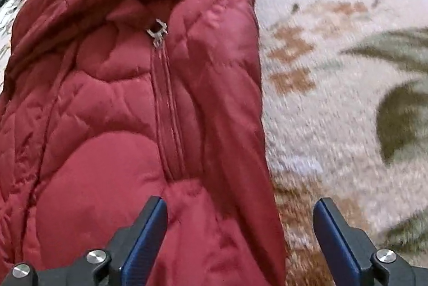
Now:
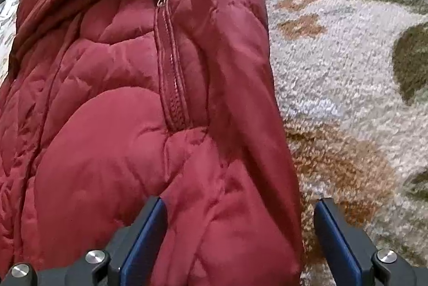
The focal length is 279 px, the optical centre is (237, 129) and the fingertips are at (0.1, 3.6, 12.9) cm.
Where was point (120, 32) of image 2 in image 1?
[117, 70]
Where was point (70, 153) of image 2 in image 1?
[72, 193]
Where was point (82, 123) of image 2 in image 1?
[82, 164]
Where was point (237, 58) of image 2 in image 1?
[232, 124]
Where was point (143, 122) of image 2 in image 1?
[142, 171]
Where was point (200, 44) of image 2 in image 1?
[197, 99]
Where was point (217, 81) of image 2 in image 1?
[213, 139]
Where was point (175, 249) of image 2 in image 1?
out of view
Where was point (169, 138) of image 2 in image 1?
[167, 188]
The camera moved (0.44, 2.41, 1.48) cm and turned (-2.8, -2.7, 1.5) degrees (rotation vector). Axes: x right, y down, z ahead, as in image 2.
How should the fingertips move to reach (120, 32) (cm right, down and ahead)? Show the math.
In image 1: (117, 70)
Lens distortion: too large to triangulate
Depth ≈ 22.1 cm
Right of the camera ≈ -10.4 cm
Down from the camera ≈ -8.6 cm
From the fingertips = (right, down, depth) - fingertips = (-10.4, -8.6, 22.1) - (0.1, 3.6, 12.9) = (-10.5, -12.2, 9.2) cm
Would closing now pinch that exact spot? no
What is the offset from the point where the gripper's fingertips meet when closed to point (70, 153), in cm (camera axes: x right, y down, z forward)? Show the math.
In image 1: (72, 193)
Lens distortion: too large to triangulate
Depth ≈ 15.2 cm
Right of the camera ≈ -10.5 cm
Down from the camera ≈ 1.5 cm
From the fingertips = (right, down, depth) - fingertips = (-10.5, 1.5, 15.2) - (0.1, 3.6, 12.9) = (-10.6, -2.1, 2.3) cm
Would closing now pinch that exact spot? no
